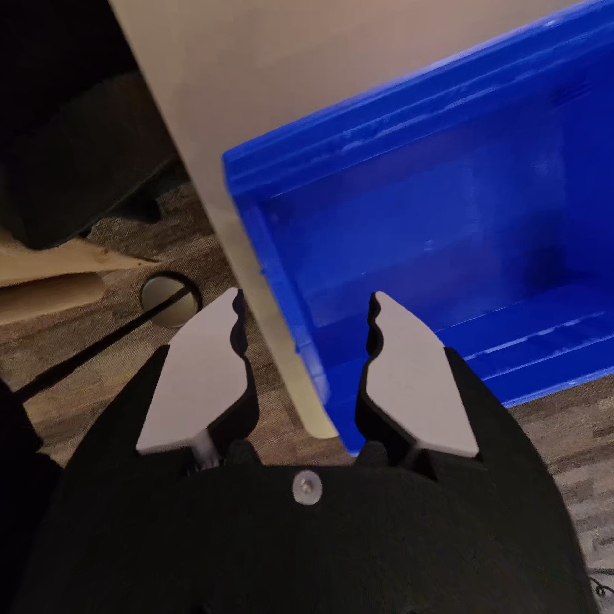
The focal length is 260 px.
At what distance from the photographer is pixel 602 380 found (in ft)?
4.266

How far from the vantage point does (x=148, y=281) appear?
1.003 metres

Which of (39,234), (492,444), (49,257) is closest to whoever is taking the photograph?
(492,444)

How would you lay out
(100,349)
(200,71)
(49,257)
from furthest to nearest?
(100,349) → (49,257) → (200,71)

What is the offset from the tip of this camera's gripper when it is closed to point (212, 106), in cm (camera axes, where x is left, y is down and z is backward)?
(7.7, -15.4, -6.3)

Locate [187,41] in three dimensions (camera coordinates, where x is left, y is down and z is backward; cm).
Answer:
(9.0, -20.0, -19.4)

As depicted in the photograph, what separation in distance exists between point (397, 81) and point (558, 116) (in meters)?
0.203

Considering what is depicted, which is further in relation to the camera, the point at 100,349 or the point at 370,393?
the point at 100,349

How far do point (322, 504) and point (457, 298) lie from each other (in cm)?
26.8

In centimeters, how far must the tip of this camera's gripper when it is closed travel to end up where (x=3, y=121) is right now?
34.1

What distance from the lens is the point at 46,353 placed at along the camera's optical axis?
44.48 inches

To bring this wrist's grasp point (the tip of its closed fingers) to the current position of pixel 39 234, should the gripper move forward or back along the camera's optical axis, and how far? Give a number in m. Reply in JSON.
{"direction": "forward", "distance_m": 0.141}

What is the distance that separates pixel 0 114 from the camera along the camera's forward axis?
23.5 cm

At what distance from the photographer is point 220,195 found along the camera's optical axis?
22.8cm

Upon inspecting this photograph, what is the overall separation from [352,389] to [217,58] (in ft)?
0.970

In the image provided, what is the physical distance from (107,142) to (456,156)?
0.335 metres

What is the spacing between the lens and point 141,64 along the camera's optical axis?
197 millimetres

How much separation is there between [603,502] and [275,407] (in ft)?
7.025

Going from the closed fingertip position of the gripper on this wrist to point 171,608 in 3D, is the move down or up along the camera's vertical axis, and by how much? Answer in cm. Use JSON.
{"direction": "down", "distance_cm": 5.1}

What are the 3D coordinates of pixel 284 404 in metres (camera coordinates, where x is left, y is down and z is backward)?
(0.112, 0.476, -1.259)

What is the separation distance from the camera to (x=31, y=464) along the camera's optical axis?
0.247 metres

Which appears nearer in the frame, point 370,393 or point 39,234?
point 370,393

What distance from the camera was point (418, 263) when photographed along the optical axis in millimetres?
252

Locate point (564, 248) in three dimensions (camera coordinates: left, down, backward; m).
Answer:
(-0.254, -0.058, -0.254)

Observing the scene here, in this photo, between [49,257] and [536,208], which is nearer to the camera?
[536,208]

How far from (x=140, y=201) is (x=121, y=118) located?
246 mm

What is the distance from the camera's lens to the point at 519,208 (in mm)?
241
